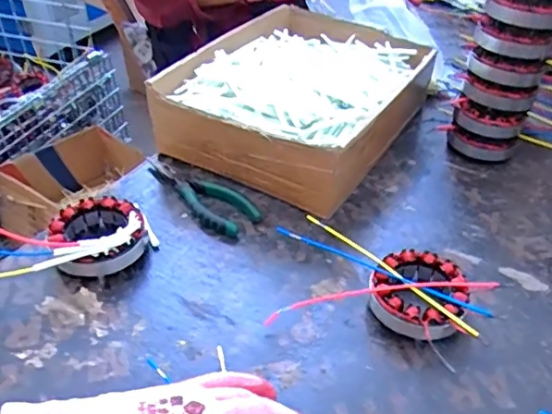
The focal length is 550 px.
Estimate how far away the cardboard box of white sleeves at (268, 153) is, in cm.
70.0
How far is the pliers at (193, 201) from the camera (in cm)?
59.4
